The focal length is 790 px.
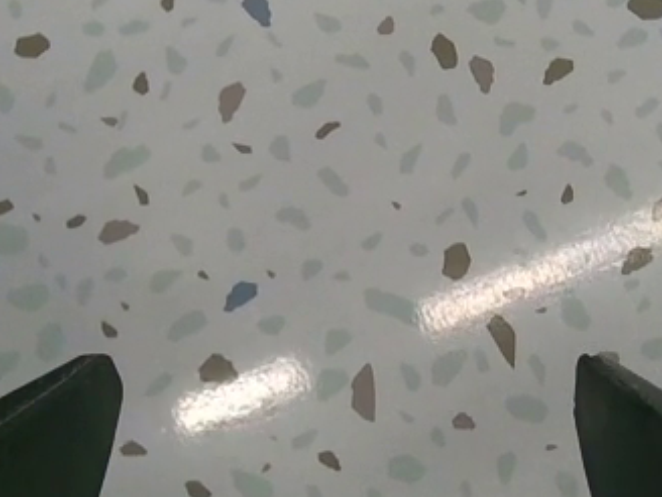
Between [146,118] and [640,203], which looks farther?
[146,118]

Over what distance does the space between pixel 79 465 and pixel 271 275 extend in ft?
0.892

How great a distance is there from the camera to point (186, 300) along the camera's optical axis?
404 millimetres

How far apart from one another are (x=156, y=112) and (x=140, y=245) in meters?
0.072

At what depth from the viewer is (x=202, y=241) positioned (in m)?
0.408

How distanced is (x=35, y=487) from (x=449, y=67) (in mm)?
342

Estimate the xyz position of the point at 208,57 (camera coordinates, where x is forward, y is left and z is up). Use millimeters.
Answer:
(425, 65, 102)

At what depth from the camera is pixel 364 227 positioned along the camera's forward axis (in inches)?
15.86

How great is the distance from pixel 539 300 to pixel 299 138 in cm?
14.9

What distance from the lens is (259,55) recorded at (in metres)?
0.423

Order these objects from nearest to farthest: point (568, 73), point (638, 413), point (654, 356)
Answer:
1. point (638, 413)
2. point (654, 356)
3. point (568, 73)

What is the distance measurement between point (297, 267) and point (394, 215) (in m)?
0.056

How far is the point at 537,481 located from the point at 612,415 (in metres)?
0.273

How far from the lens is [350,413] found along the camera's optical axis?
0.388m

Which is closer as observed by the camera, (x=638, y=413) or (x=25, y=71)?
(x=638, y=413)

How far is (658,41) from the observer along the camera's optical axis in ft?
1.335

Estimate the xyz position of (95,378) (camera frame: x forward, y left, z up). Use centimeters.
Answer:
(13.9, 4.0, -2.3)

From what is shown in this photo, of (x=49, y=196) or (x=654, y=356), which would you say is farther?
(x=49, y=196)

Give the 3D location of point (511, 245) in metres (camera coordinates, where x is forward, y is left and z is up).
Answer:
(0.395, -0.092, 0.002)

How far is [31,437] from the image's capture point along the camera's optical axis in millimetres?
114

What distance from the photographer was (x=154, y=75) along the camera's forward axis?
425 millimetres

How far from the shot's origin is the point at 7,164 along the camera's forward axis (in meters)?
0.423

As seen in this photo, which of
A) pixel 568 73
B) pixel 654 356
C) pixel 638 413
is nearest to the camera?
pixel 638 413
